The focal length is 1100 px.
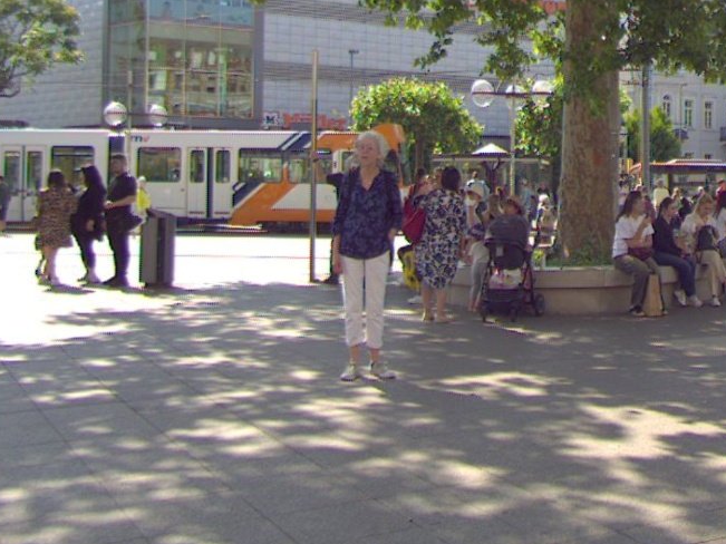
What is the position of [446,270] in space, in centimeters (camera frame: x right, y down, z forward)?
(96, -2, 1252)

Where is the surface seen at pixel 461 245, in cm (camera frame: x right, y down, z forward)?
(118, -29, 1321)

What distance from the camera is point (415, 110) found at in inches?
1700

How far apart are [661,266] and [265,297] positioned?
461 centimetres

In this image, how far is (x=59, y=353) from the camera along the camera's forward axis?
948 centimetres

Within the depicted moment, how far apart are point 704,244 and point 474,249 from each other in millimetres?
2929

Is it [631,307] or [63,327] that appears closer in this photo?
[63,327]

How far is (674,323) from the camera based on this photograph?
1059cm

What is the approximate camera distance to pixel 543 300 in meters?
12.4

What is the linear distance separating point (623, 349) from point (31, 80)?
68.6 m

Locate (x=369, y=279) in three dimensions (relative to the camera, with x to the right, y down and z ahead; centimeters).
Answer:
(7, 5, 840)

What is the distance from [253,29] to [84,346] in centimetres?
5757

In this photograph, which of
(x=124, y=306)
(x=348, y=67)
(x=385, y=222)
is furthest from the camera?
(x=348, y=67)

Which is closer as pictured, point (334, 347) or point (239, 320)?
point (334, 347)

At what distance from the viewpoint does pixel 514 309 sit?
38.4ft

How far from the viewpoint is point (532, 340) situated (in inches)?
380

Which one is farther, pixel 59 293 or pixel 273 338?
pixel 59 293

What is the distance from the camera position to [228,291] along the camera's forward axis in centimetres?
1394

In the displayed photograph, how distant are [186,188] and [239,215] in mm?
1984

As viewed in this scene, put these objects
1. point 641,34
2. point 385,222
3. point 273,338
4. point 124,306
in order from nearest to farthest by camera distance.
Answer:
point 385,222 < point 273,338 < point 641,34 < point 124,306

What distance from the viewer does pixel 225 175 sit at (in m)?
38.4

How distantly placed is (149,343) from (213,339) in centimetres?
59

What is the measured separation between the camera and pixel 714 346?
9.00 metres
